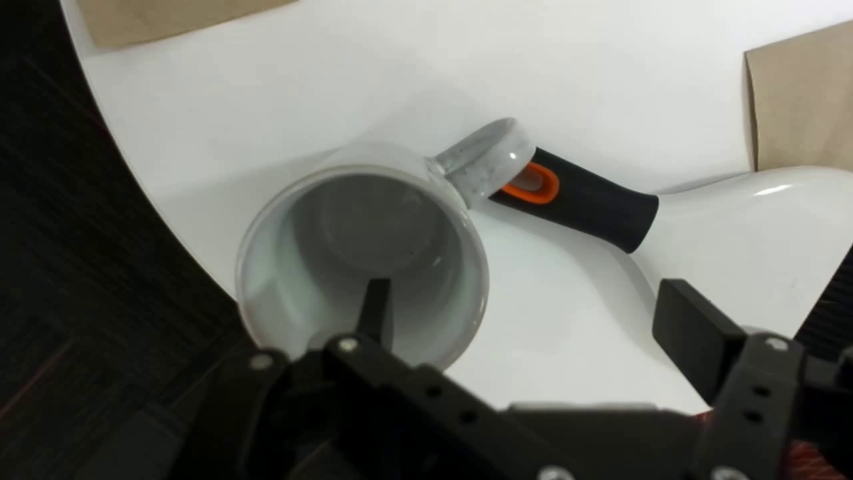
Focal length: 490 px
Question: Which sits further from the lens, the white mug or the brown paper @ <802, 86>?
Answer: The brown paper

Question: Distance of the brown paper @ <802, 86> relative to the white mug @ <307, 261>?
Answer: 30.8cm

